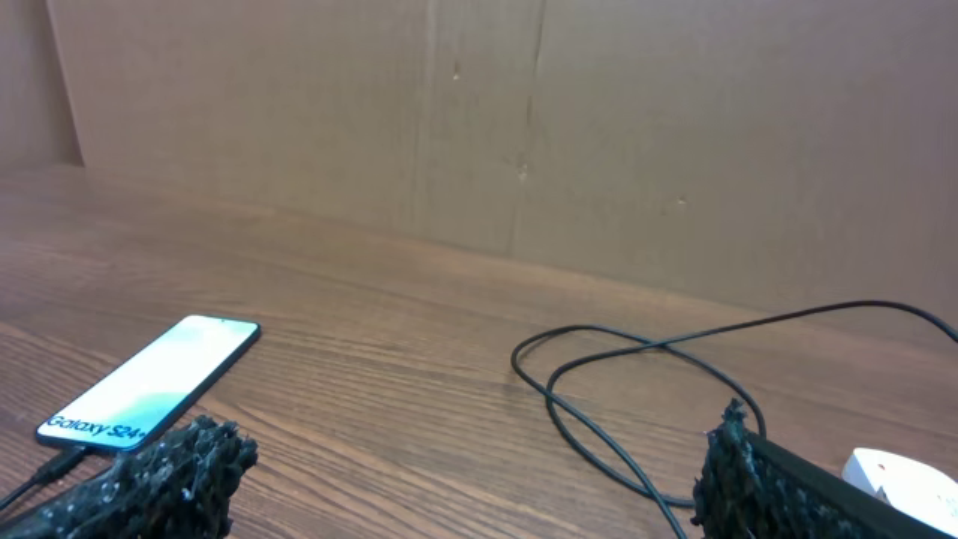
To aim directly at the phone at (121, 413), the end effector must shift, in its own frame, down.
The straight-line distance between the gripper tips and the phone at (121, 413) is 349 millimeters.
